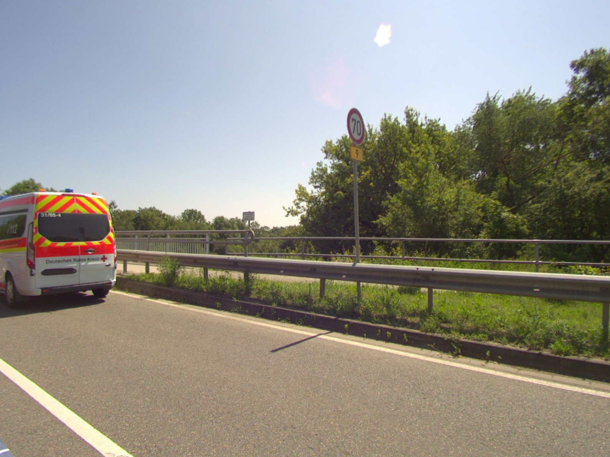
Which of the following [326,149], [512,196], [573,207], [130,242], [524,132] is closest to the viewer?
[130,242]

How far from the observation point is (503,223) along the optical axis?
16896mm

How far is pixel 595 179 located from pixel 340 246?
13.5 meters

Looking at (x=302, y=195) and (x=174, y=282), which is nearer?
(x=174, y=282)

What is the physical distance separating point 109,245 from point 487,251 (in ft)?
50.1

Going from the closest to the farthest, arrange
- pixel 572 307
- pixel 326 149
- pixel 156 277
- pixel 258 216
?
pixel 572 307 < pixel 156 277 < pixel 258 216 < pixel 326 149

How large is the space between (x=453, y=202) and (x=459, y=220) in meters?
0.79

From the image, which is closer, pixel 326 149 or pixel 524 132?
pixel 524 132

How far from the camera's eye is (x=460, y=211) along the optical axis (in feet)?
65.6

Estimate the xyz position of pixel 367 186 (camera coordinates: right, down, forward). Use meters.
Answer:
(3.65, -2.40, 22.91)

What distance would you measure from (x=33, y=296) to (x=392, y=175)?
74.1ft

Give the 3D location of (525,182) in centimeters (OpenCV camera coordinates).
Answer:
(1041, -211, 1912)

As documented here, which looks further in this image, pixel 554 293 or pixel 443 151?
pixel 443 151

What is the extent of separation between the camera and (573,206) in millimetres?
16135

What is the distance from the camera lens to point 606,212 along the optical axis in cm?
1616

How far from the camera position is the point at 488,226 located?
69.0ft

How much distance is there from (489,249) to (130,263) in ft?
48.8

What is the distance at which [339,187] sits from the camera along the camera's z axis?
3022cm

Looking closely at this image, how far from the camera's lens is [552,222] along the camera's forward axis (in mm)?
17518

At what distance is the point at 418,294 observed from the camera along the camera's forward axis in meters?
7.57

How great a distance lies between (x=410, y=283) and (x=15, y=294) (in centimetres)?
737

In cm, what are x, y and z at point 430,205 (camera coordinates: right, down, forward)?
(527, -94, 1666)

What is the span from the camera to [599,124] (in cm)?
1718
